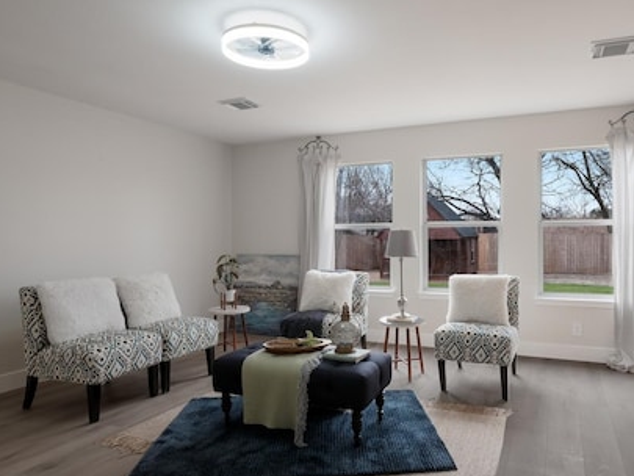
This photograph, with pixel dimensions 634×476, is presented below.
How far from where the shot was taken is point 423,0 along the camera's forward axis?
7.75 feet

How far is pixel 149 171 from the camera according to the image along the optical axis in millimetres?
5180

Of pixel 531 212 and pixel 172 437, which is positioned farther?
pixel 531 212

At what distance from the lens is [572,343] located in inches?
160

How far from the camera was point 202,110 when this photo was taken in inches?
184

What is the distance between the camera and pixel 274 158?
19.4ft

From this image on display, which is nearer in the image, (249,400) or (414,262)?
(249,400)

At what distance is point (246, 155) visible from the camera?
615 cm

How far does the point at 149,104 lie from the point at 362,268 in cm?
285

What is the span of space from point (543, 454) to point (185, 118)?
4527 mm

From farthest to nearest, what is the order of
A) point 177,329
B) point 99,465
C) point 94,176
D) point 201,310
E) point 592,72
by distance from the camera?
point 201,310 > point 94,176 > point 177,329 > point 592,72 > point 99,465

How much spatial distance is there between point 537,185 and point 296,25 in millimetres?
2966

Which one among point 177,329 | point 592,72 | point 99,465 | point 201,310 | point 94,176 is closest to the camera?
point 99,465

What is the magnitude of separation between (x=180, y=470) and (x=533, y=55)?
3.39 meters

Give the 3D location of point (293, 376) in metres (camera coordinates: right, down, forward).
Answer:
(-0.12, 0.83, 2.68)

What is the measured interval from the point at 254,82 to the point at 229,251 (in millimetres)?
2952

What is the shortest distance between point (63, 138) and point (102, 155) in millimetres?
378

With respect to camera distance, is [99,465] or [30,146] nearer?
[99,465]

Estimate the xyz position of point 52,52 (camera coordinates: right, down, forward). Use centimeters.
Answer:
(-178, -127, 337)

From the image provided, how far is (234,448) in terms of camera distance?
2631 mm

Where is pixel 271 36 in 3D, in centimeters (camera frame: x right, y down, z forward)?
(-25, -118, 269)

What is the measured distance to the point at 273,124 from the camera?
5.09m

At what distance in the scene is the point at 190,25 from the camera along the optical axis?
9.29ft
